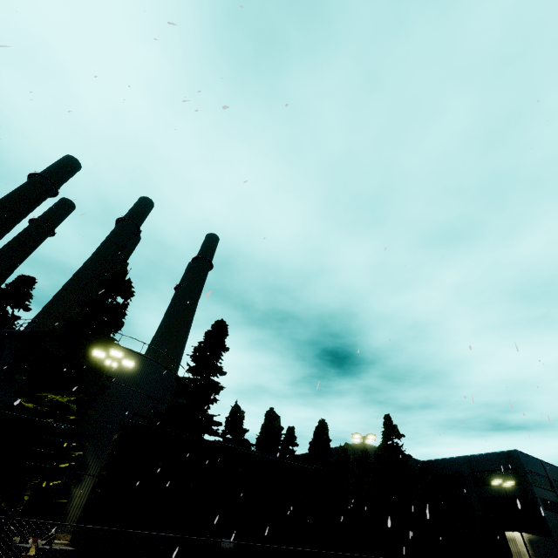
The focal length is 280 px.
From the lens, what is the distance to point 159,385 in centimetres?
2647

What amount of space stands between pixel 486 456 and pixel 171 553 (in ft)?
182

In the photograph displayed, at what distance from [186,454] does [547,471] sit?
62.3m

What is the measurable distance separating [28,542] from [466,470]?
59506 mm

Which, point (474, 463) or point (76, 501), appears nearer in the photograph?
point (76, 501)

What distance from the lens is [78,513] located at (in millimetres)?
18625

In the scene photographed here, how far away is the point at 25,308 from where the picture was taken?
26.8m

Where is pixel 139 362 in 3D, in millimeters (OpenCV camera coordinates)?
(-12749, 7633, 25578)

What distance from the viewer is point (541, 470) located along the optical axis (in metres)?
44.1

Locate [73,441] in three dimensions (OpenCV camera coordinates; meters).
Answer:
(-14.79, 11.71, 20.09)

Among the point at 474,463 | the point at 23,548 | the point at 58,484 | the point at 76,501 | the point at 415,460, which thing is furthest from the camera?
the point at 415,460

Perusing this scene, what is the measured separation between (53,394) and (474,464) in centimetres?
5927

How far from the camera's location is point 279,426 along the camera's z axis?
41781 mm

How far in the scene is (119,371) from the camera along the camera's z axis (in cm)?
2405

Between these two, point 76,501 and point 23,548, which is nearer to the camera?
point 23,548

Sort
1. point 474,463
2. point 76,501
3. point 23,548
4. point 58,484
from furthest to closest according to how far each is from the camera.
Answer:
1. point 474,463
2. point 76,501
3. point 58,484
4. point 23,548

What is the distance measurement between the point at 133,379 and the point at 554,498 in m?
61.2

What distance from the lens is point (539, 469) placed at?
4372 centimetres

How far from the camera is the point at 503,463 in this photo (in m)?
43.1

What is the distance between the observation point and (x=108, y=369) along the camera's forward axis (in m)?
17.4

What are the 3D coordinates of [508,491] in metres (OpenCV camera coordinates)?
(33.97, 31.39, 41.25)

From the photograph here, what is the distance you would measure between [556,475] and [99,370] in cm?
6920

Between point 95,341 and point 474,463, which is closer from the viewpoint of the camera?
point 95,341
